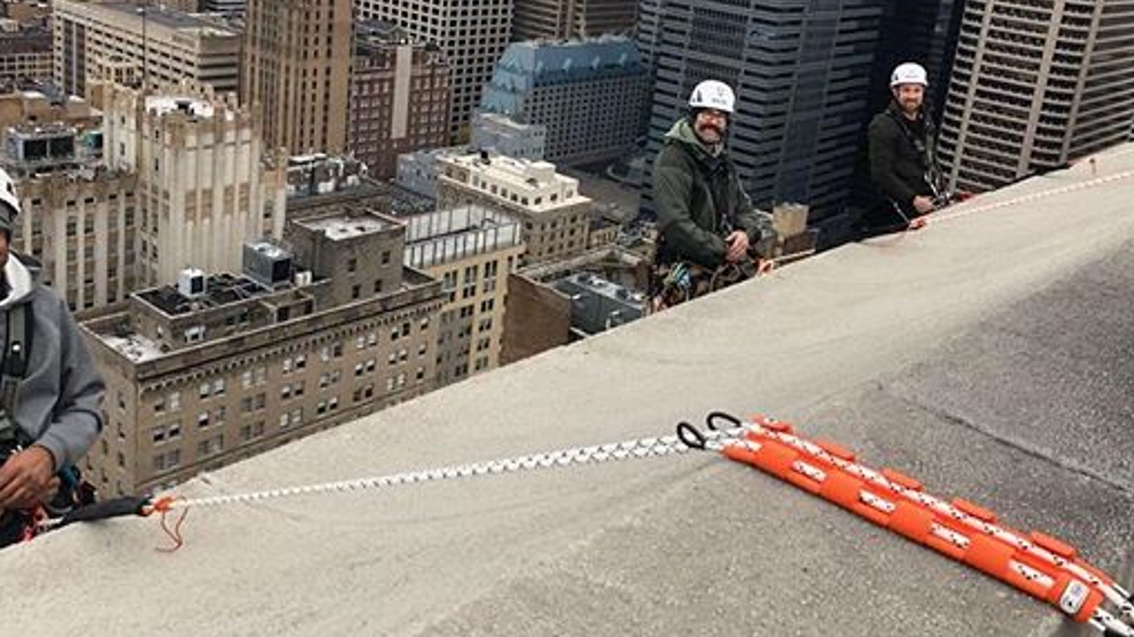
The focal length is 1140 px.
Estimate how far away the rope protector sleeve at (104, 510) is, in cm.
276.0
